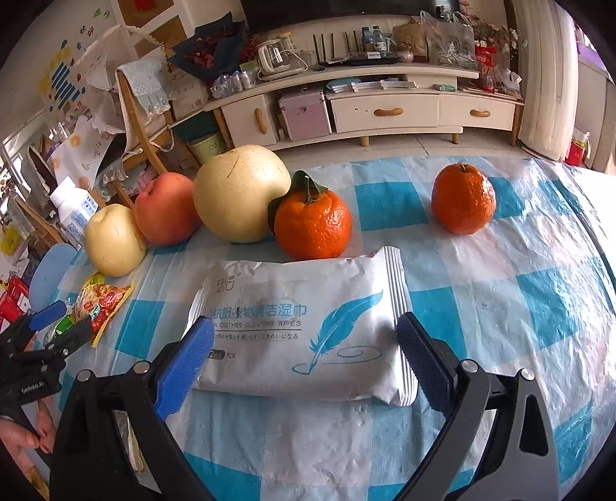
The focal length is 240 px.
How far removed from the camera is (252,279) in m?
0.142

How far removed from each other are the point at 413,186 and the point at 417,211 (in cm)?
3.5

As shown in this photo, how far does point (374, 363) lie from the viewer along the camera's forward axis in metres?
0.095

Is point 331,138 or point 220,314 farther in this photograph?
point 331,138

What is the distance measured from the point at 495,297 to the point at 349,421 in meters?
0.116

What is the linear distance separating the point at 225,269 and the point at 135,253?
0.132 m

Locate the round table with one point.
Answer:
(520, 308)

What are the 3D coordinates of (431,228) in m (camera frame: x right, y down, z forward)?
(0.097, -0.017, 0.161)

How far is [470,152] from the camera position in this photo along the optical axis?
95.1cm

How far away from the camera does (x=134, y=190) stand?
130.0cm

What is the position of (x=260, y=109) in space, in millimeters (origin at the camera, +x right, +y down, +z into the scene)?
(-222, -710, 1012)

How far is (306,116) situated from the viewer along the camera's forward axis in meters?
0.995

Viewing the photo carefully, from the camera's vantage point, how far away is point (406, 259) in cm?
15.1

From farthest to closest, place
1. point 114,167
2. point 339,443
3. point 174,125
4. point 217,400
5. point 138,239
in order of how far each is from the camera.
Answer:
point 174,125 → point 114,167 → point 138,239 → point 217,400 → point 339,443

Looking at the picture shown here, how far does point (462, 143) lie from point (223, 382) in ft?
4.792

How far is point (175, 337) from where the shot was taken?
153mm

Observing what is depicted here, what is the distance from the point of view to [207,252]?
0.673 ft

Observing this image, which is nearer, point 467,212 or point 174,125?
point 467,212
